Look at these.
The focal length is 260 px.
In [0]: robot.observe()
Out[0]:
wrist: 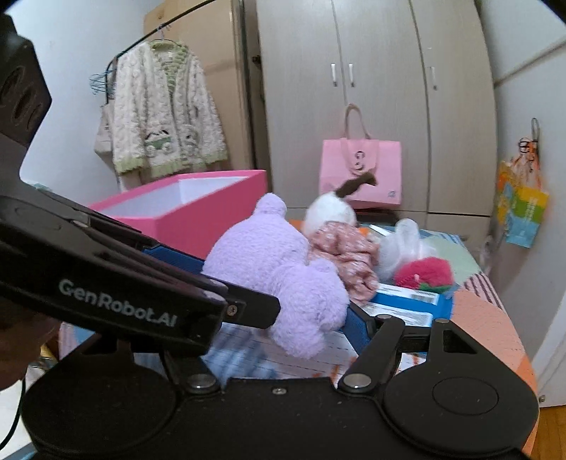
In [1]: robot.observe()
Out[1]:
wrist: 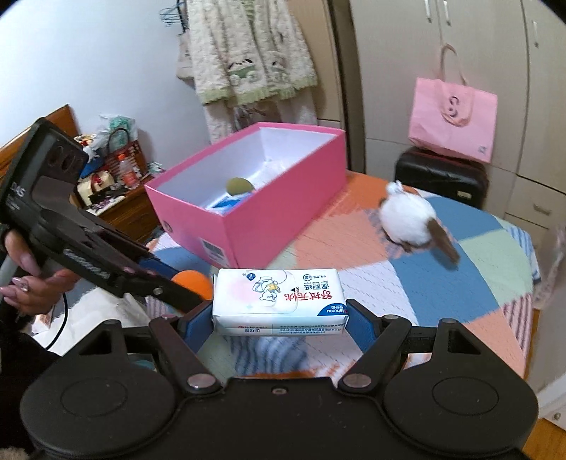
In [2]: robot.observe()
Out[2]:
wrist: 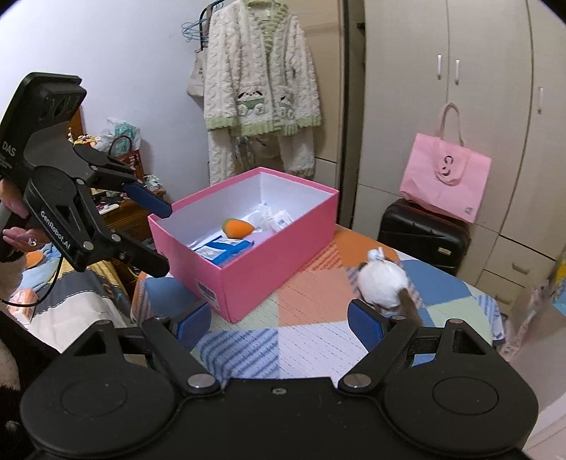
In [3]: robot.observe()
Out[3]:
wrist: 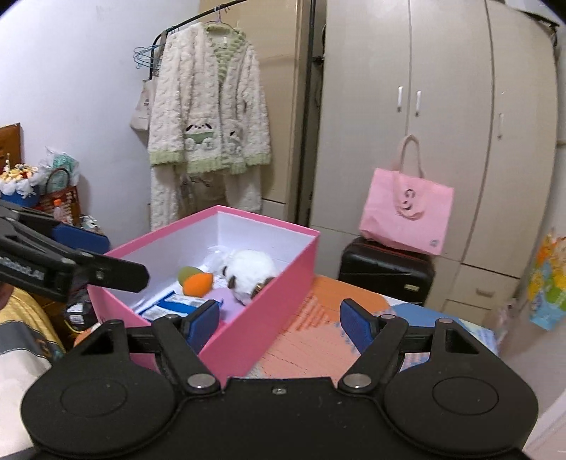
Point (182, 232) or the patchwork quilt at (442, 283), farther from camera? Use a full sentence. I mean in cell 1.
Out of point (182, 232) and the patchwork quilt at (442, 283), the one further from the camera is point (182, 232).

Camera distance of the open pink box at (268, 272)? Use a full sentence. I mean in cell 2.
By my estimate, the open pink box at (268, 272) is 37.9 centimetres from the camera.

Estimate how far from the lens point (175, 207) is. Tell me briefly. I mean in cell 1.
The z-distance from the camera to point (175, 207) is 32.1 centimetres.

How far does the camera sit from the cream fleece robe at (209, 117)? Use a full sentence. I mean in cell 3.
Looking through the camera, the cream fleece robe at (209, 117) is about 88.7 centimetres away.

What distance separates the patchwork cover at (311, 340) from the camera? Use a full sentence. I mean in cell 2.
The camera sees the patchwork cover at (311, 340) at a depth of 34.3 centimetres.

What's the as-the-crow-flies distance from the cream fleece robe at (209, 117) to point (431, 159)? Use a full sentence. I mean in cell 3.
The vector from the cream fleece robe at (209, 117) to point (431, 159) has a length of 85.4 centimetres.

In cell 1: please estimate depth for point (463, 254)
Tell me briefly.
Point (463, 254) lies at roughly 30.2 centimetres from the camera.

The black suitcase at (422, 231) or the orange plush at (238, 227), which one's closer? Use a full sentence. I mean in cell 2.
Between the orange plush at (238, 227) and the black suitcase at (422, 231), the one that comes first in depth is the orange plush.

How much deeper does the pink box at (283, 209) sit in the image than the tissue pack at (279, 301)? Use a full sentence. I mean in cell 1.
The range offset of the pink box at (283, 209) beyond the tissue pack at (279, 301) is 20.4 centimetres.

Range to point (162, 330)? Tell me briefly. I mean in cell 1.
The camera sees point (162, 330) at a depth of 8.2 centimetres.

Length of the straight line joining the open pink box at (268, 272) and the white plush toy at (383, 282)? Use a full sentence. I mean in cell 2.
A string stretched from the open pink box at (268, 272) to the white plush toy at (383, 282) would measure 16.6 centimetres.

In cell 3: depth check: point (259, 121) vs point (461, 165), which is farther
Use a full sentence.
Comparing point (461, 165) and point (259, 121), the more distant object is point (259, 121).

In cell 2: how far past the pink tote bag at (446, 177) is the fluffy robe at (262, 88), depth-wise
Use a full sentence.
How much farther the fluffy robe at (262, 88) is than the pink tote bag at (446, 177) from the camera: 16.3 centimetres.

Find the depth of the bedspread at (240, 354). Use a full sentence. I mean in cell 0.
Along the camera's viewing axis, the bedspread at (240, 354) is 20.5 centimetres out.

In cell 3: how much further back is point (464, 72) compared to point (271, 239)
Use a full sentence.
The difference in camera distance, point (464, 72) minus point (271, 239), is 18.8 centimetres.

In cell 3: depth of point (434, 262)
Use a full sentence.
The estimated depth of point (434, 262) from the camera is 96.7 centimetres.

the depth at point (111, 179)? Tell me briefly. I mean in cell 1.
From the lens, point (111, 179) is about 107.4 centimetres away.

